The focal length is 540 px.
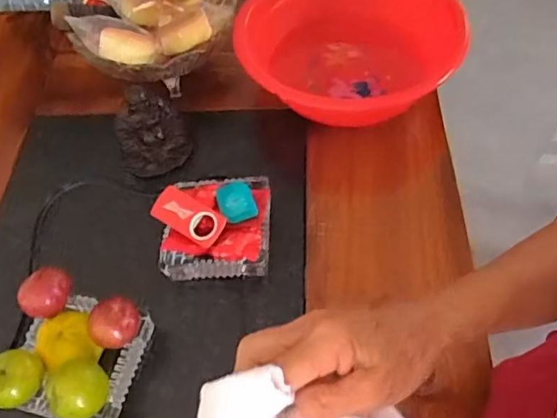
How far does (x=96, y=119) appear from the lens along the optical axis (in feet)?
2.509

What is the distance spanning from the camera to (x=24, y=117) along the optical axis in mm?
831

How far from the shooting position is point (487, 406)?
472mm

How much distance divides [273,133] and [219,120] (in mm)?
75

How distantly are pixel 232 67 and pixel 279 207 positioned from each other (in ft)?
0.752

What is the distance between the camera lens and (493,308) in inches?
13.41

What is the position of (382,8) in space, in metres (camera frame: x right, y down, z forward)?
(0.150, -0.288, 0.760)

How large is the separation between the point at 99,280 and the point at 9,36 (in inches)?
19.67

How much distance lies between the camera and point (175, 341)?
61.0 cm

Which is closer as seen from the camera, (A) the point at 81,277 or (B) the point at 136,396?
(B) the point at 136,396

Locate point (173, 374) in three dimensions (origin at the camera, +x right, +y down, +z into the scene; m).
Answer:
(-0.112, 0.176, 0.593)

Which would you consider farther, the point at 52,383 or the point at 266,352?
the point at 52,383

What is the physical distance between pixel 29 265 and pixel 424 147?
20.36 inches

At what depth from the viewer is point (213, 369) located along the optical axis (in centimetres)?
59.5

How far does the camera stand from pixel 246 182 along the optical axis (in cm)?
64.8

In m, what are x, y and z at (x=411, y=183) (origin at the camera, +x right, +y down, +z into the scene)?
(0.173, -0.033, 0.700)

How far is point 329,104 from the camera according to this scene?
0.634 meters

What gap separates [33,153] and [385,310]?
591mm

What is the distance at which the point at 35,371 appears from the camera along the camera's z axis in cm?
52.9

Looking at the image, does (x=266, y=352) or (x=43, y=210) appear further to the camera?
(x=43, y=210)

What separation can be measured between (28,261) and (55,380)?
0.207 meters

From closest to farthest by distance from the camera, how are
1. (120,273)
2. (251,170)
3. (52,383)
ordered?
1. (52,383)
2. (120,273)
3. (251,170)

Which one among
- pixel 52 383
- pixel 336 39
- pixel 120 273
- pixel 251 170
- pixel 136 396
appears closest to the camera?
pixel 52 383
